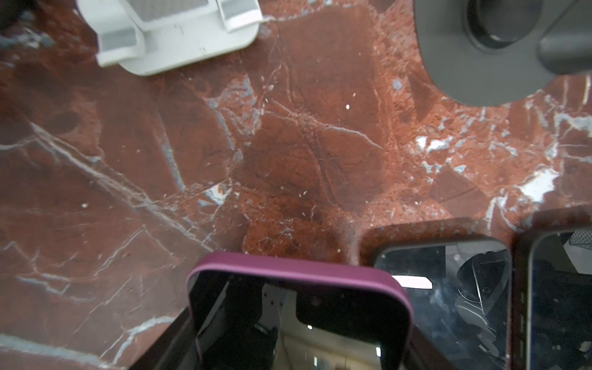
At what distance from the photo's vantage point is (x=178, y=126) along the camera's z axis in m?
0.102

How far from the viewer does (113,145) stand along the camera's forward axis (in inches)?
3.99

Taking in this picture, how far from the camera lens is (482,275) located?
10.6 cm

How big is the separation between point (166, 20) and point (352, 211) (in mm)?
114

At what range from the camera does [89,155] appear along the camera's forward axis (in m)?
0.101

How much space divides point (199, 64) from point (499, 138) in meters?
0.159

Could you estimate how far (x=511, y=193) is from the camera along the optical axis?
11.3 cm

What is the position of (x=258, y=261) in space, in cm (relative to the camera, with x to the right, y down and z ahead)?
(-1.2, 2.3, 6.7)

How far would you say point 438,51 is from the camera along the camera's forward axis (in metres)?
0.104

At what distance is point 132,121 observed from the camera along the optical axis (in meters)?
0.101

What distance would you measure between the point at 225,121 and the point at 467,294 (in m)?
0.149

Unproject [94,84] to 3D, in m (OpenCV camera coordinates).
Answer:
(-0.096, -0.045, 0.099)

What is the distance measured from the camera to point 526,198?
0.373ft

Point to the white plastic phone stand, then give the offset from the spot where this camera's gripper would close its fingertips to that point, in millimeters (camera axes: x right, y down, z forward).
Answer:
(173,31), offset (-50, -110, -8)

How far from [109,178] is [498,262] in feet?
0.656

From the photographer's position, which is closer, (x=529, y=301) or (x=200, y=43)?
(x=200, y=43)

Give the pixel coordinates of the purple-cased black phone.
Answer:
(298,307)
